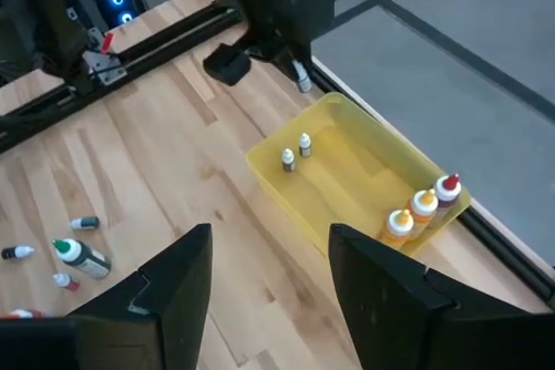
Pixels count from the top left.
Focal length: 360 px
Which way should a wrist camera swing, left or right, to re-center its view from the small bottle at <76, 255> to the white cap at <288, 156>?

right

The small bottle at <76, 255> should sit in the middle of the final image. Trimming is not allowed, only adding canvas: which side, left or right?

left

